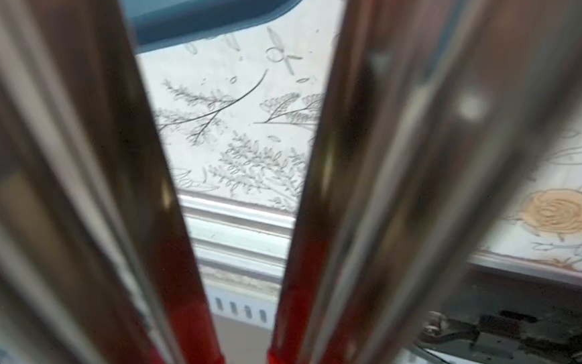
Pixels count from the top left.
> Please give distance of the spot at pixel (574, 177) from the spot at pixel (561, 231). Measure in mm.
32 millimetres.
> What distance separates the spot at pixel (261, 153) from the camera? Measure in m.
0.218 metres.
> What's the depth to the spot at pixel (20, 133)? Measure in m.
0.063 metres.
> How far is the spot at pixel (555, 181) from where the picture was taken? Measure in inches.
7.5 inches.
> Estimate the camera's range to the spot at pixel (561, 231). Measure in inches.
8.2 inches.
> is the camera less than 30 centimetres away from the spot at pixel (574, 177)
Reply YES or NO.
YES.
